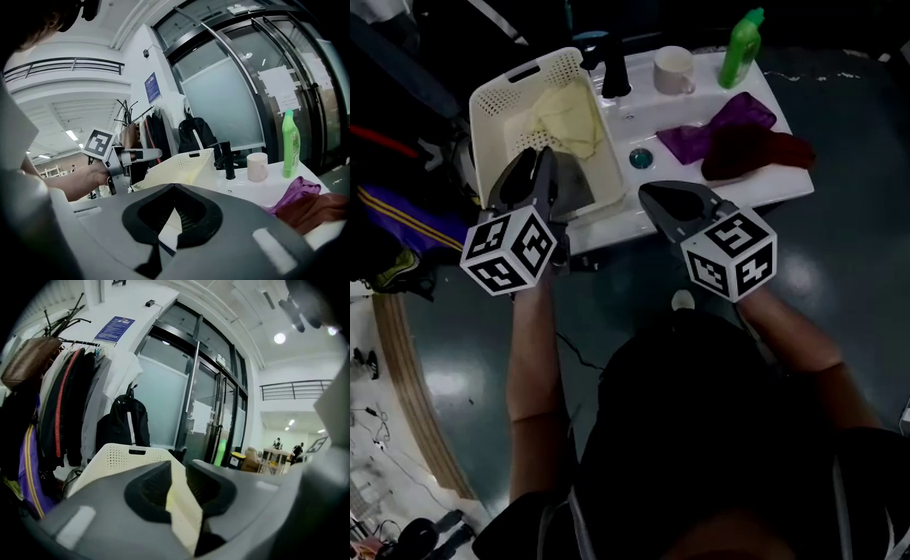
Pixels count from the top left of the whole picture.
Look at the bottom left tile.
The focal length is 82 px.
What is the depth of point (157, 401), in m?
1.146
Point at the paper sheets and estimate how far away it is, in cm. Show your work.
Position in the image: (203, 417)
Opposite edges: (198, 432), (202, 403)
Apparent size = √((202 - 198)² + (432 - 403)²) = 29 px
Real size ≈ 55.2 cm
Distance from the camera = focal length · real size / apparent size = 82 · 55.2 / 29 = 156.1 cm
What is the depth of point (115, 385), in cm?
46.2
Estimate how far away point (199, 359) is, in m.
1.427
